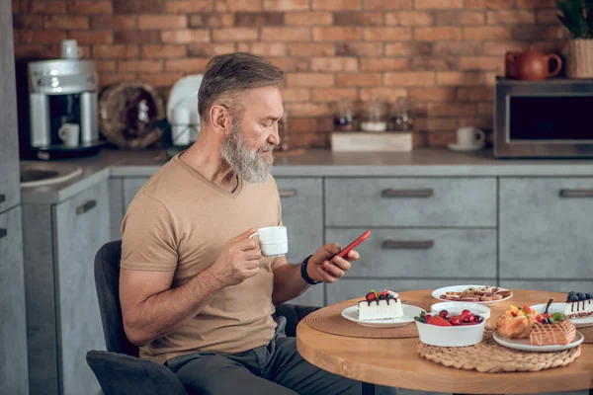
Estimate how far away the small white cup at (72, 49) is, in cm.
407.0
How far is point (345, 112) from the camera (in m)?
4.44
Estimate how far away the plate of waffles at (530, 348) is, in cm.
192.9
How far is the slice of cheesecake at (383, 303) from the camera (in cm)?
219.3
